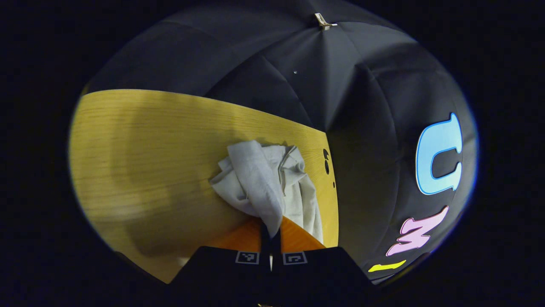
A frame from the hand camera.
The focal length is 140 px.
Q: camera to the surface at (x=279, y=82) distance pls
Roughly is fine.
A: Depth: 51 centimeters.
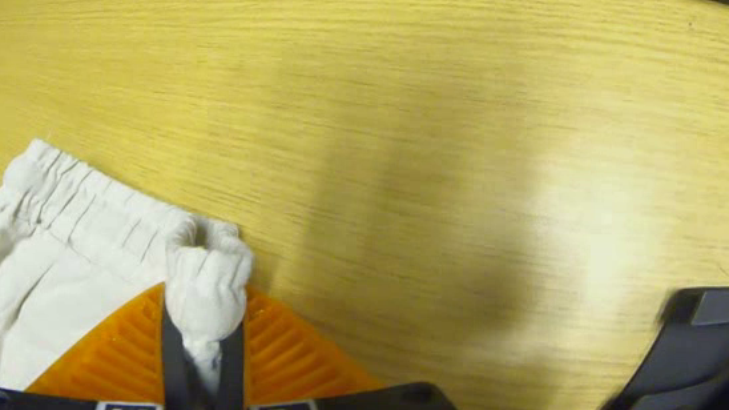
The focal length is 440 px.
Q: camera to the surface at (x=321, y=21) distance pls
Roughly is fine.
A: Depth: 16 centimeters.
